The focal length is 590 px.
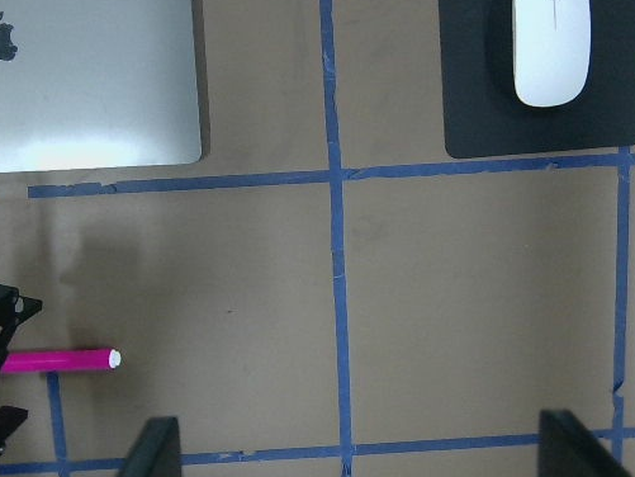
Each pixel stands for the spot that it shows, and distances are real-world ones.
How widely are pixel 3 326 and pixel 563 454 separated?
0.378 meters

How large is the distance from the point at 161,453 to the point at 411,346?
395 mm

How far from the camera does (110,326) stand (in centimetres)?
49.7

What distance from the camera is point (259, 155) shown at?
47.5 centimetres

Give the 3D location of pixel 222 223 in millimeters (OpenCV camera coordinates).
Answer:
(-78, -12, 484)

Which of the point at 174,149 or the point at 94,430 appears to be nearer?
the point at 174,149

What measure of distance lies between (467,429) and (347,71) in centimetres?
32.2

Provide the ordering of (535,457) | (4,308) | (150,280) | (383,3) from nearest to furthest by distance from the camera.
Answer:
(4,308)
(383,3)
(150,280)
(535,457)

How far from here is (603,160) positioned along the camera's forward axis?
0.483m

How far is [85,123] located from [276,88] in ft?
0.504

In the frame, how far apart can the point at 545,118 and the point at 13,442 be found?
0.526 m

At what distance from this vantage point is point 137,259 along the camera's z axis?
0.488 m

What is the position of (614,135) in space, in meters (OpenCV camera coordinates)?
(0.242, -0.084, 0.479)

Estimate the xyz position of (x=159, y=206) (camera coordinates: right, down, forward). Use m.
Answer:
(-0.130, -0.027, 0.481)

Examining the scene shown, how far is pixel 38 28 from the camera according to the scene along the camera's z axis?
44.7 cm

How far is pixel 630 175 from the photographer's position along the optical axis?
0.486 metres

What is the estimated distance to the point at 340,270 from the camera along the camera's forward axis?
0.494 m

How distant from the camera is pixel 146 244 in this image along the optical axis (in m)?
0.486

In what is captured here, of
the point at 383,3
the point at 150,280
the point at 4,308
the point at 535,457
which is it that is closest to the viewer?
the point at 4,308

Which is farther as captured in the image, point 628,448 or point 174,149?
point 628,448

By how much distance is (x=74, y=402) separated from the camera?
50.8cm

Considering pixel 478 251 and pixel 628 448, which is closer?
pixel 478 251

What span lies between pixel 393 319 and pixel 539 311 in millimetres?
124
